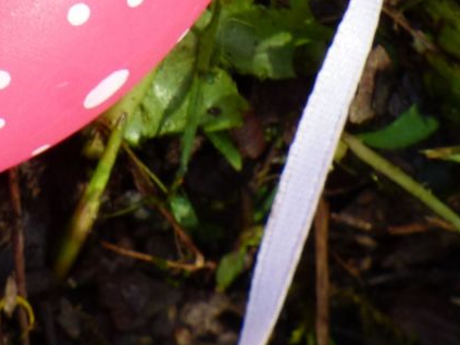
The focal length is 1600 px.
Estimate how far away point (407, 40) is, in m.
0.17
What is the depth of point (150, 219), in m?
0.16
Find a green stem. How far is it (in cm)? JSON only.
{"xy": [97, 182], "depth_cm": 15.5}
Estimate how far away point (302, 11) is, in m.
0.16
